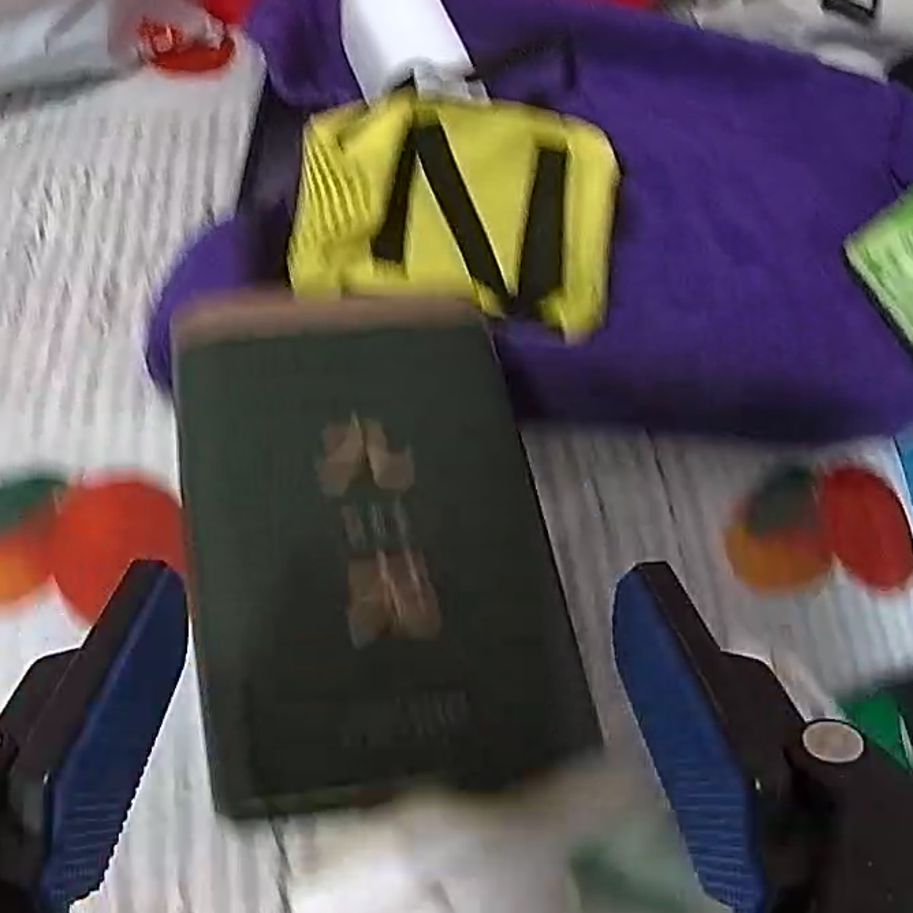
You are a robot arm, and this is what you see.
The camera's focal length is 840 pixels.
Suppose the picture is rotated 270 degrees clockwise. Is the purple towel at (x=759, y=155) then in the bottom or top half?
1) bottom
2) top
2

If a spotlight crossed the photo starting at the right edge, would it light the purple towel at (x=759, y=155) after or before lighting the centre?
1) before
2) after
1

